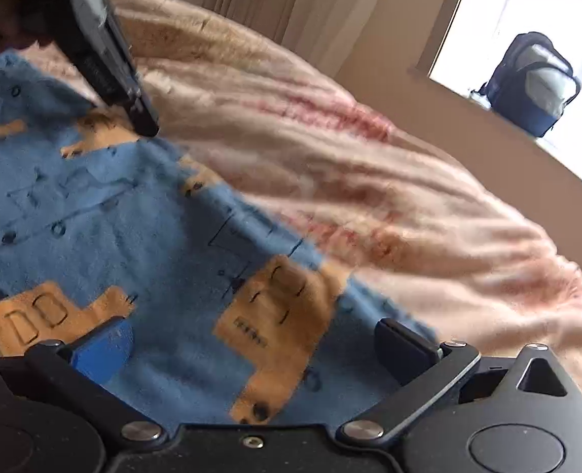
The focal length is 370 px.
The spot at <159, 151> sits 248 millimetres from the camera.
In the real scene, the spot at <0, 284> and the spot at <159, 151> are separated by 146 millimetres, point to point.
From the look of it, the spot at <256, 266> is 180 millimetres from the camera.
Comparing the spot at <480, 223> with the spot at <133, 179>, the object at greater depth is the spot at <480, 223>.
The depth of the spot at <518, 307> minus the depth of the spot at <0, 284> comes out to 121 millimetres.
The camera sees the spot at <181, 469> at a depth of 47 millimetres.
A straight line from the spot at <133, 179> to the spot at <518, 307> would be 288 millimetres long.
